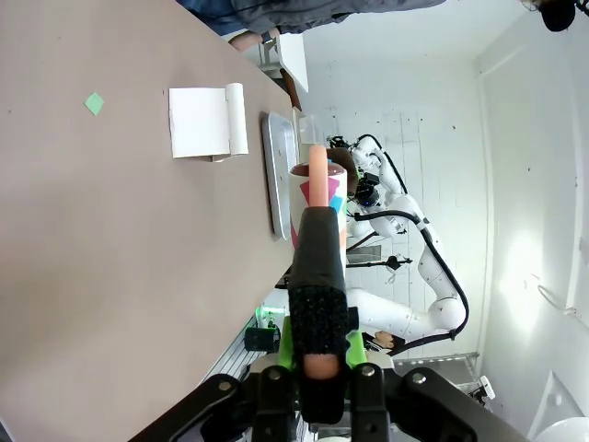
Say the depth of the table at (x=110, y=259). Its depth is about 31.0cm.
Give me the direct distance from the scrap at (x=93, y=102) to pixel (x=217, y=172). Around 30.7cm.
So how far away from us is pixel (x=475, y=424) in this picture? Somewhere near 7.1cm.
Need depth of the scrap at (x=93, y=102) from the camera. Roughly 28.3cm from the viewpoint.
